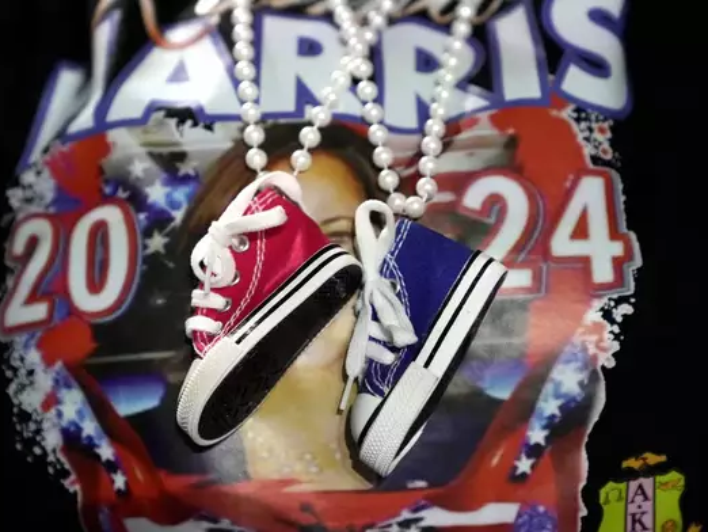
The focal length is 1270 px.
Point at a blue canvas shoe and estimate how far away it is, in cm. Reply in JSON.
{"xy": [410, 327], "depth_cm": 37.9}
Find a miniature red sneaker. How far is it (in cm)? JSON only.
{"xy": [258, 303], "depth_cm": 38.1}
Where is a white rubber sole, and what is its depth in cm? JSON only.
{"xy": [430, 365], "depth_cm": 37.1}
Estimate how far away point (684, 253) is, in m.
0.41
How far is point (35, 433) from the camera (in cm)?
39.2
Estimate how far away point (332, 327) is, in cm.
39.7
